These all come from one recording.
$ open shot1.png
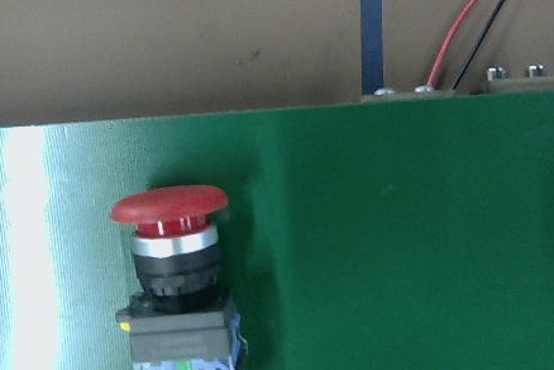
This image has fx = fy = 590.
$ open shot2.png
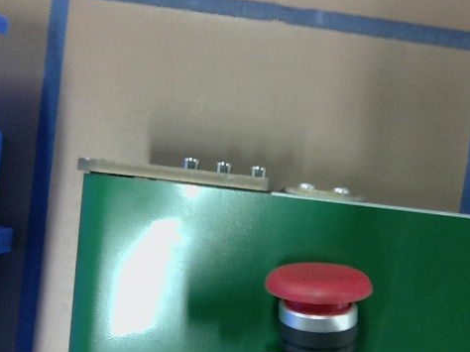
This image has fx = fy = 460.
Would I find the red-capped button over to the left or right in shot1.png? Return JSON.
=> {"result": "left"}
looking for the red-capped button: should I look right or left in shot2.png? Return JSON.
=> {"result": "right"}
